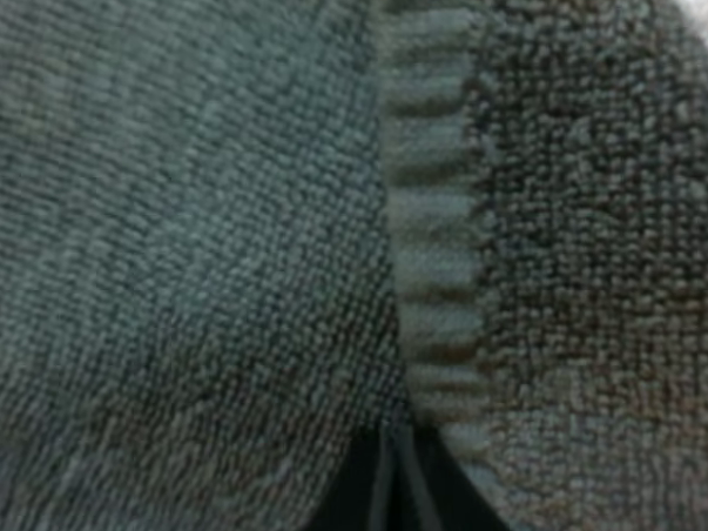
Measure the straight-line distance from the surface at (x=143, y=438) to the ribbed hem @ (x=429, y=224).
approx 0.066 m
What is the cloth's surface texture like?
Bumpy, grid-like weave
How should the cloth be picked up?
Pinch a thick fold gently and lift slowly so the fabric doesn't slip or snag.
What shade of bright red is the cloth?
It's greyish green, not red.
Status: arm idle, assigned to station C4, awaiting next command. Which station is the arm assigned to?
The arm is assigned to station C4.
